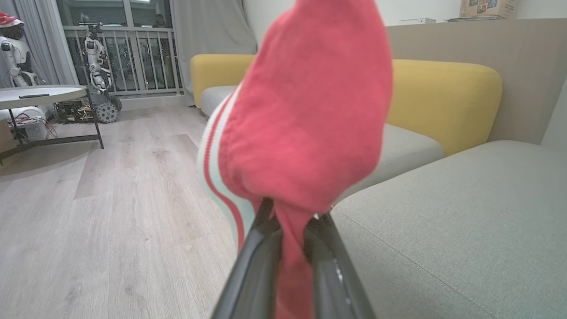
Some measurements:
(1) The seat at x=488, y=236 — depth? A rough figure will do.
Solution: 47 centimetres
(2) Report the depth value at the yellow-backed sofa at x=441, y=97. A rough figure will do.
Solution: 114 centimetres
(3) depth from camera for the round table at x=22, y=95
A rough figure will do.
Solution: 163 centimetres
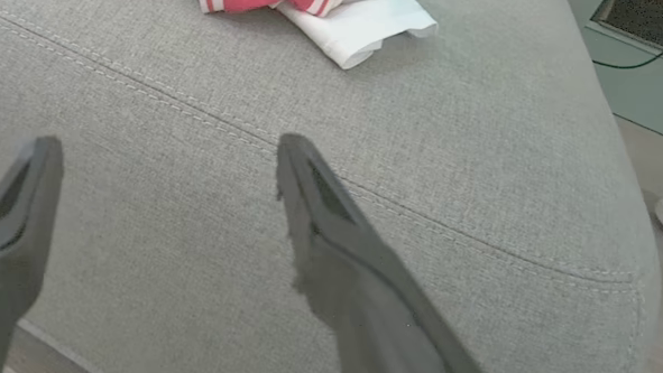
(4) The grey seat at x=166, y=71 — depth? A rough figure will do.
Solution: 28 centimetres
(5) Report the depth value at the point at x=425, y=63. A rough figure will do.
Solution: 35 centimetres
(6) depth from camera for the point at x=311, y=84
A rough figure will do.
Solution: 31 centimetres
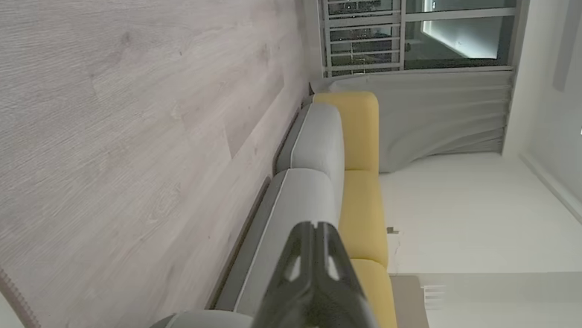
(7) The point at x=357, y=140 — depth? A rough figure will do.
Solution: 314 centimetres
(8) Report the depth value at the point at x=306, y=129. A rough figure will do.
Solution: 243 centimetres
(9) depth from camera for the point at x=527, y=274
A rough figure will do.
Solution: 233 centimetres
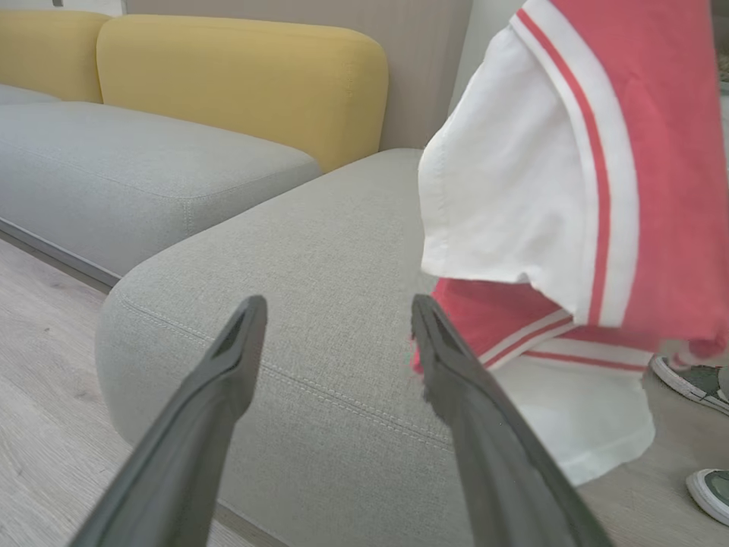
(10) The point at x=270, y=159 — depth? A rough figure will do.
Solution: 96 centimetres
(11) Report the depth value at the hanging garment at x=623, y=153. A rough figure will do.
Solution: 14 centimetres
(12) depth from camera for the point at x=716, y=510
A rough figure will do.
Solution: 63 centimetres
